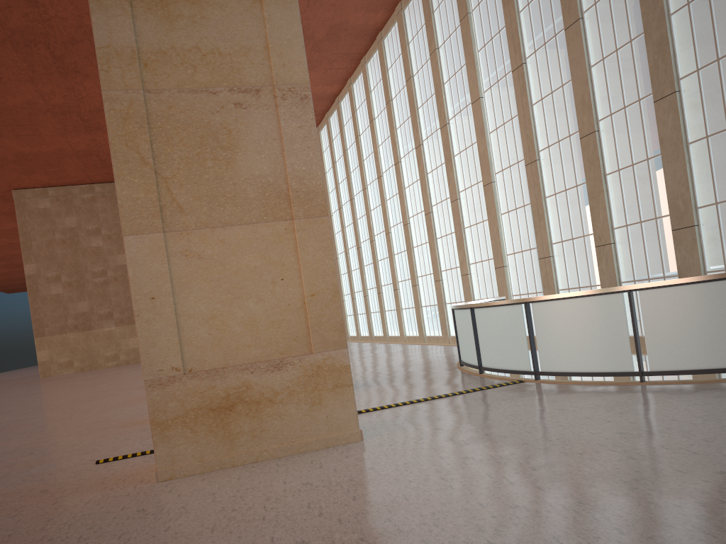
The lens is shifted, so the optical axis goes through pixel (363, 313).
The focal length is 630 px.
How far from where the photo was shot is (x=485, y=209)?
26885 mm

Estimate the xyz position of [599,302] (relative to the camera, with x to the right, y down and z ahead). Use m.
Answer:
(4.39, -0.19, 11.64)

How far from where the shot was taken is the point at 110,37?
29.2ft

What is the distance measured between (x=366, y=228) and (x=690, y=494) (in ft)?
125

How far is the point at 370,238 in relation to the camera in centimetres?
4204

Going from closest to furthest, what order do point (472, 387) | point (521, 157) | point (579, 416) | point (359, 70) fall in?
point (579, 416) → point (472, 387) → point (521, 157) → point (359, 70)

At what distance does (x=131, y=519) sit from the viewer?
720 centimetres

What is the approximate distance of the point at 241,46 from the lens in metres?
9.46

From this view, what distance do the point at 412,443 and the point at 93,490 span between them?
182 inches

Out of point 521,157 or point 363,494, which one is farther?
point 521,157

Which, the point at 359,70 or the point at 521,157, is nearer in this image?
the point at 521,157

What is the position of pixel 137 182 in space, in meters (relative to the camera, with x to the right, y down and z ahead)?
(-3.22, -1.87, 8.95)

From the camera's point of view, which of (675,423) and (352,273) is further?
(352,273)

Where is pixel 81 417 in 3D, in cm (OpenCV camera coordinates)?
(-843, 314, 1882)

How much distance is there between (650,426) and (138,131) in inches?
317

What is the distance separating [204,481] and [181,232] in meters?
3.54

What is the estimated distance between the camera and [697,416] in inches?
323

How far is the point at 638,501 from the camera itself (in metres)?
5.50

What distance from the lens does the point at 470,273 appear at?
2896 centimetres

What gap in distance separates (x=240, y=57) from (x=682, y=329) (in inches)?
332

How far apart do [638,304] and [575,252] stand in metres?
3.30

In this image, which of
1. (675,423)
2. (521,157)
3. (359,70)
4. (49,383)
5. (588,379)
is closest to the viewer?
(675,423)

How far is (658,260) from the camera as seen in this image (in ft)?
58.4
